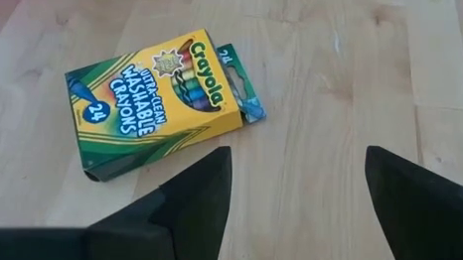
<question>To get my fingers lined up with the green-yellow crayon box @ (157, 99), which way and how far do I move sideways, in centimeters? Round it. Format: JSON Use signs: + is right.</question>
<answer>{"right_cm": -8}</answer>
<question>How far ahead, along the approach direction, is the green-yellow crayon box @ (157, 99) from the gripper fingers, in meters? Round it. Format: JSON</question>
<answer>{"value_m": 0.10}</answer>
